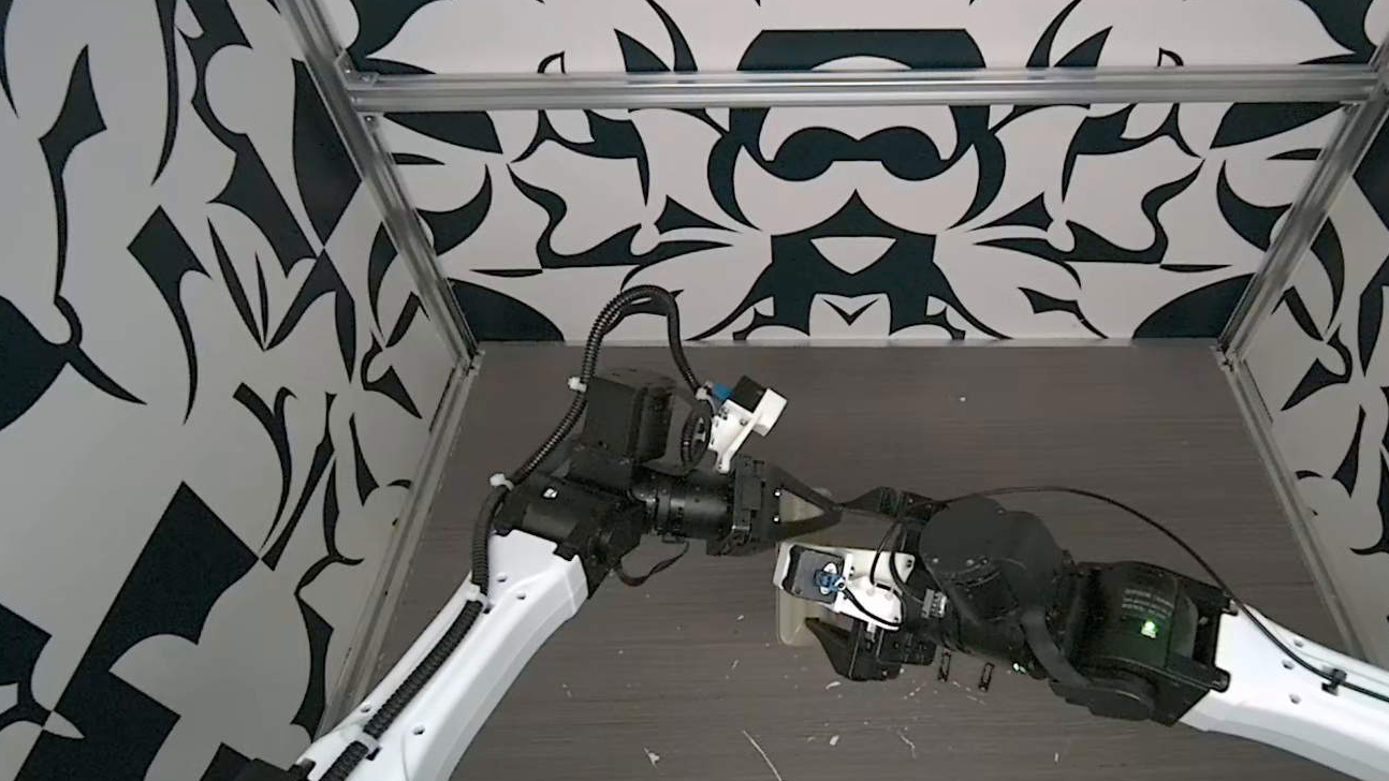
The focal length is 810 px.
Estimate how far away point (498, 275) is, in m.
1.183
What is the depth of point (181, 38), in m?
0.727
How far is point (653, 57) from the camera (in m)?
0.935
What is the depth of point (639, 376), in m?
0.621
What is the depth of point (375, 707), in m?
0.439
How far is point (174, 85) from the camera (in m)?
0.722
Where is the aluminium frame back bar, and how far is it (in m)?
(377, 92), 0.942 m
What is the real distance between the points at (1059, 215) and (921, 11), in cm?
34.4
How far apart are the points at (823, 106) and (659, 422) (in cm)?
55.1
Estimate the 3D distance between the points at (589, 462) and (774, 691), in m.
0.416
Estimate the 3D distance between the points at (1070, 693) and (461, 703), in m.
0.345
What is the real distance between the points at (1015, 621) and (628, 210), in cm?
83.1
